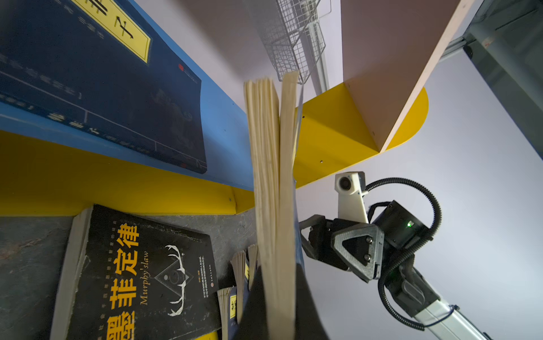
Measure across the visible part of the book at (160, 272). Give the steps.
Physical size ≈ 20.5 cm
Opposite edges: (61, 272), (215, 272)
Apparent size = 215 - 61 = 154 px
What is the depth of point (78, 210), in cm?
21.4
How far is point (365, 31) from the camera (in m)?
0.27
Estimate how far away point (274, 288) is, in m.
0.07
